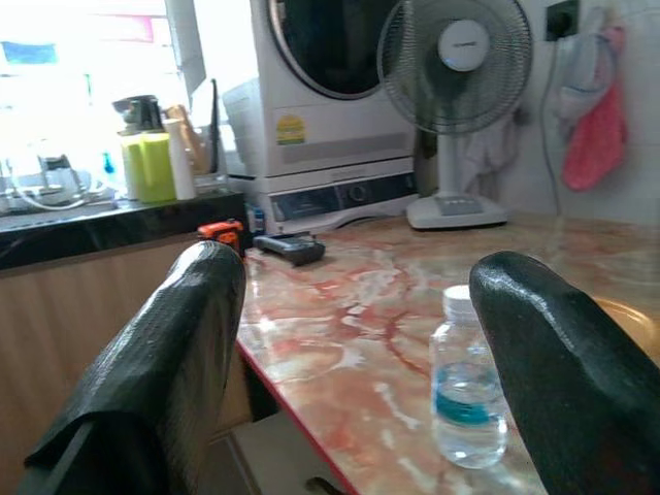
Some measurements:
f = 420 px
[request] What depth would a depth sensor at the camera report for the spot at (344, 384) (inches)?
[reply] Around 17 inches.
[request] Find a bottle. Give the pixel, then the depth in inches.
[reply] (466, 381), 11 inches
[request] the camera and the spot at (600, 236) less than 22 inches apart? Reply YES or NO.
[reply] NO.
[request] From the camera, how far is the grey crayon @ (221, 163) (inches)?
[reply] Not in the image.
